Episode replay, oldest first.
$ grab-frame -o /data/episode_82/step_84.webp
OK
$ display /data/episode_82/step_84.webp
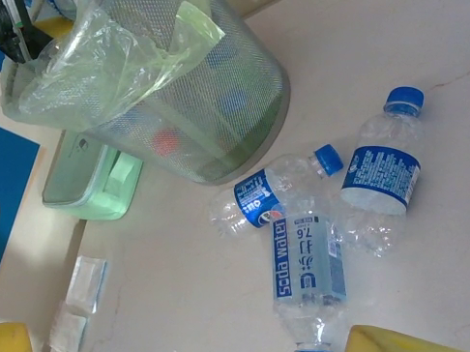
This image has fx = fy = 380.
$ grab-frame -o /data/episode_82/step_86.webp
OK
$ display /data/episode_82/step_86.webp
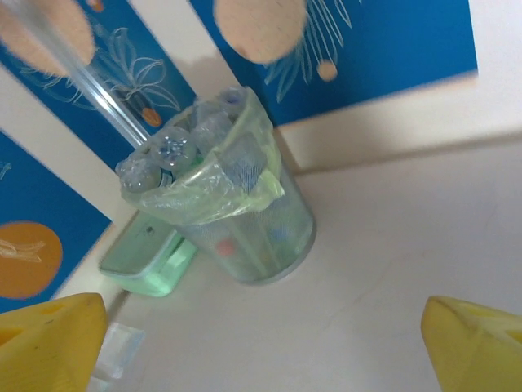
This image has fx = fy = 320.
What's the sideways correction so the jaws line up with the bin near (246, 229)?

2.6 centimetres to the left

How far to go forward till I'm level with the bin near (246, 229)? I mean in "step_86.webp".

35.5 centimetres

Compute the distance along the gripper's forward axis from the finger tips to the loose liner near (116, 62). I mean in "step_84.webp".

27.9 centimetres

